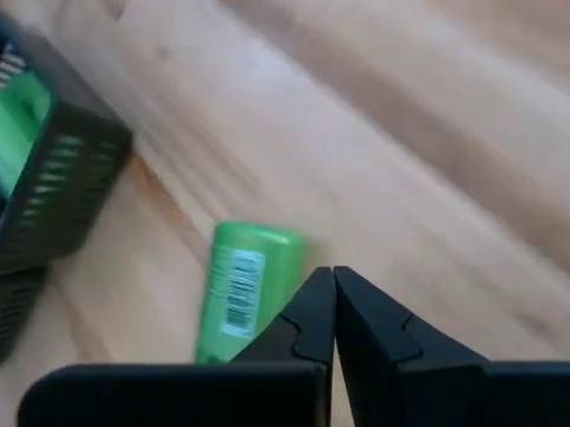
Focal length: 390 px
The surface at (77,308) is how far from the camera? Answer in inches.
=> Approx. 9.3 in.
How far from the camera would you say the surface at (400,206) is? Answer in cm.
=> Approx. 13.7 cm.
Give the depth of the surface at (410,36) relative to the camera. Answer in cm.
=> Approx. 13.9 cm.
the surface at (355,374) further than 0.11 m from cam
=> Nope.
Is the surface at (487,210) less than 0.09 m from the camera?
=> Nope.
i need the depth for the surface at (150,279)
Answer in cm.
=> Approx. 20.5 cm.
